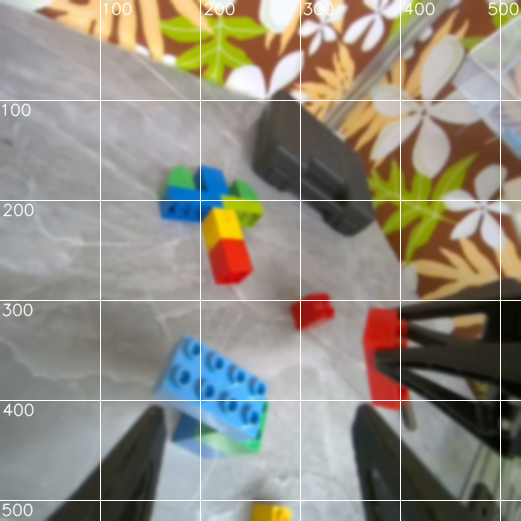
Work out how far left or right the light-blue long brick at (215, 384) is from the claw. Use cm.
left by 2.5
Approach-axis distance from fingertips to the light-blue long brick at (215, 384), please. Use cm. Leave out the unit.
5.8
